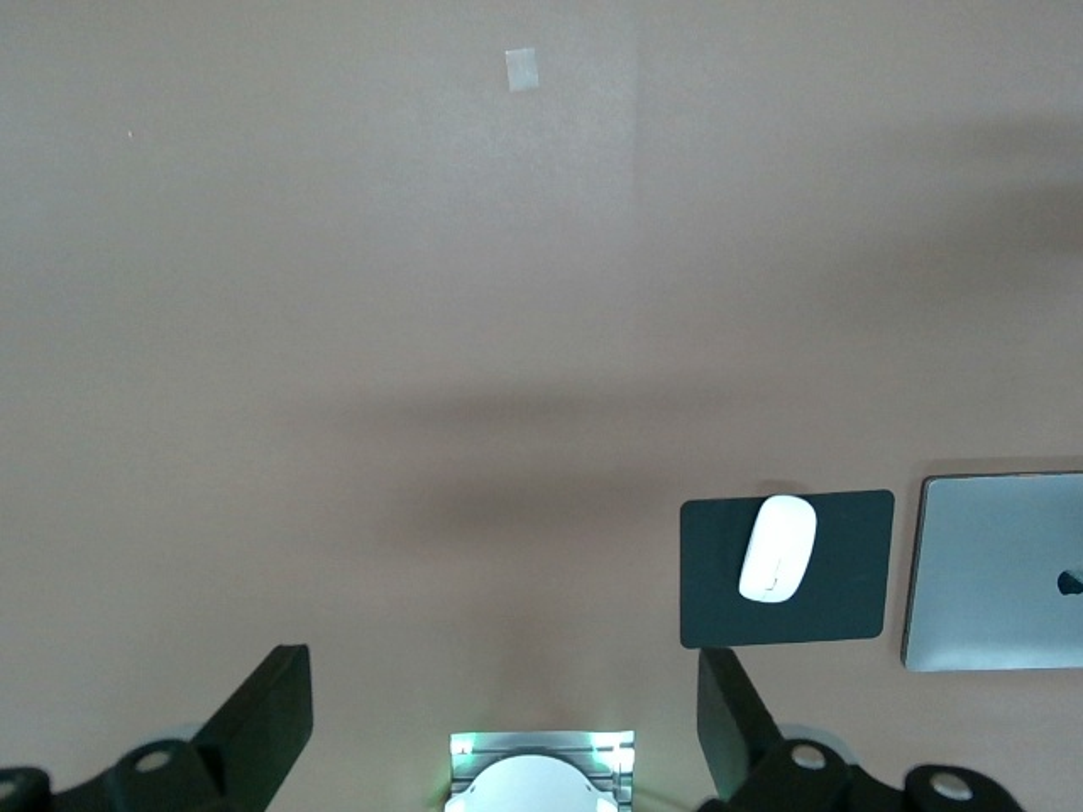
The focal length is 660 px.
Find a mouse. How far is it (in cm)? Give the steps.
Pixel: (784, 532)
Edges: (751, 542), (809, 558)
Apparent size = √((809 − 751)² + (558 − 542)²) = 60 px
Real size ≈ 6.0 cm
Distance from the camera = focal length × real size / apparent size = 660 × 6.0 / 60 = 66.0 cm
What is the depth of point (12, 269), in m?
0.57
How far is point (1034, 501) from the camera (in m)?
0.63
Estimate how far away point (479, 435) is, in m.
0.61
